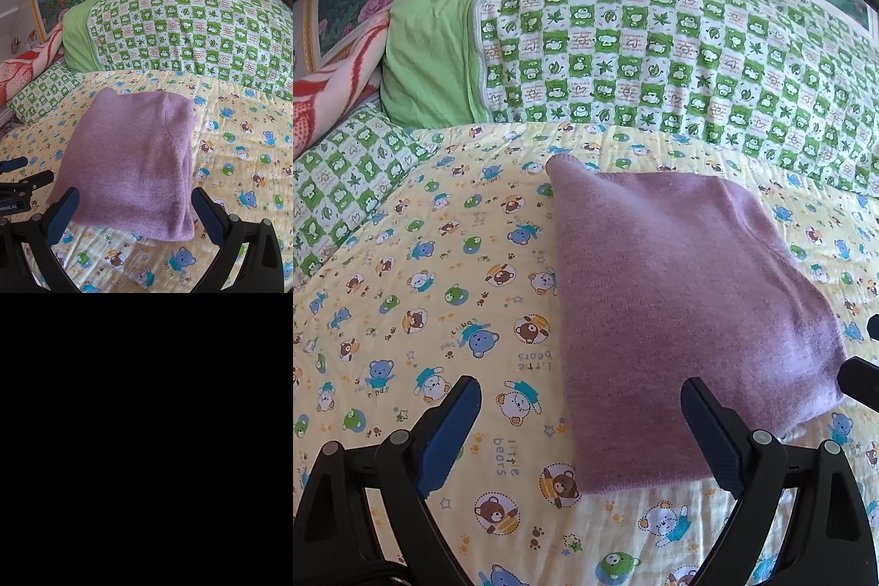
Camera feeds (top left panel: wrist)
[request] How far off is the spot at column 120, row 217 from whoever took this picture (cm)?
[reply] 14.9 cm
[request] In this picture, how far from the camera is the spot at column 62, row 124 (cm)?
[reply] 41.4 cm
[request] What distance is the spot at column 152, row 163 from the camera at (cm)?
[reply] 17.5 cm
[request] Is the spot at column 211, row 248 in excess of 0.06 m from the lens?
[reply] Yes
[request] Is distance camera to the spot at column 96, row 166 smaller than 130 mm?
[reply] No
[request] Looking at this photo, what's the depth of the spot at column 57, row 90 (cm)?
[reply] 50.6 cm
